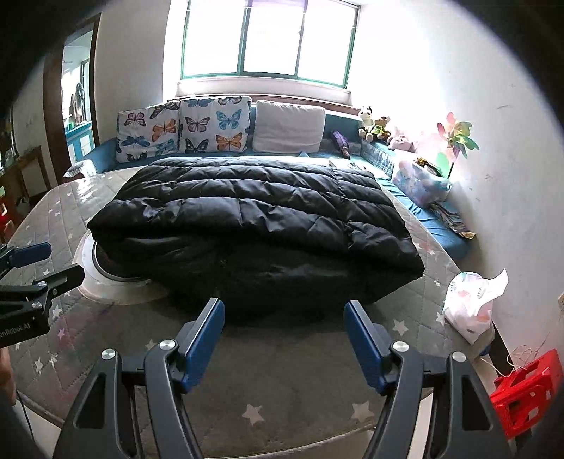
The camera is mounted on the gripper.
> distance from camera to pixel (309,91)?
2.19 m
> distance from camera to pixel (419,104)?
1.30 m
> distance from camera to pixel (156,113)?
1.32 m
> distance from camera to pixel (447,238)?
0.88 m
> distance from camera to pixel (140,129)?
1.32 m
> distance from camera to pixel (246,132)?
1.59 m
> 0.5 m — is pixel (303,233) closer than that to the camera? (Y/N)
Y
